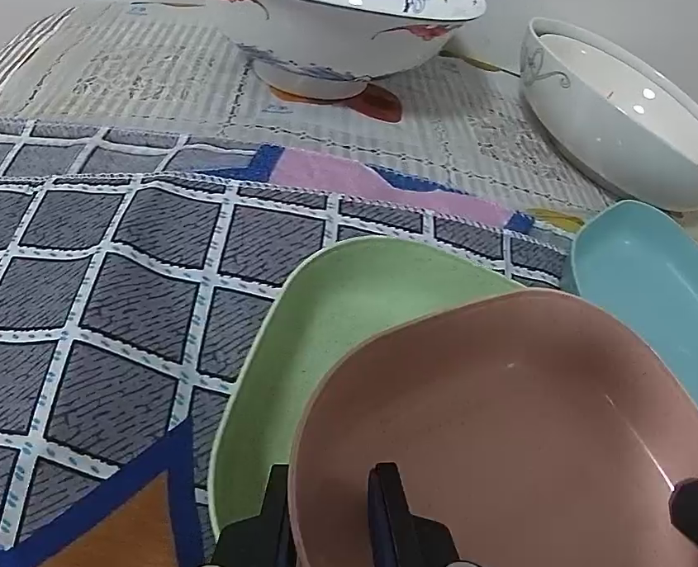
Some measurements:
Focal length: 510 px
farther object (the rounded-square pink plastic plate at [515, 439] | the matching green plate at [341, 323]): the matching green plate
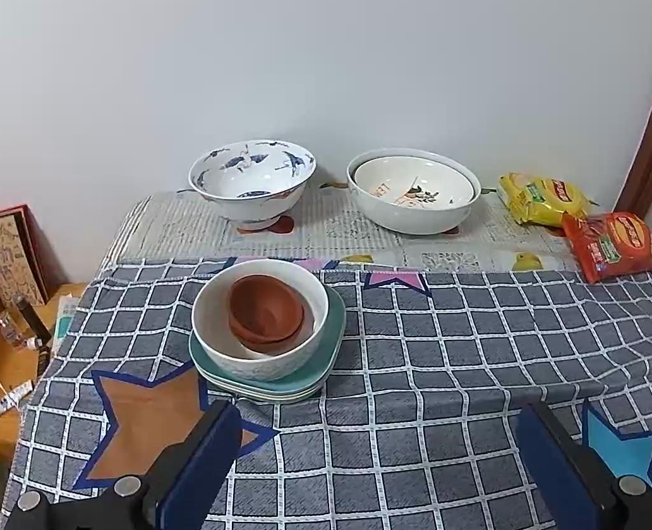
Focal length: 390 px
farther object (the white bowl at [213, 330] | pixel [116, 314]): pixel [116, 314]
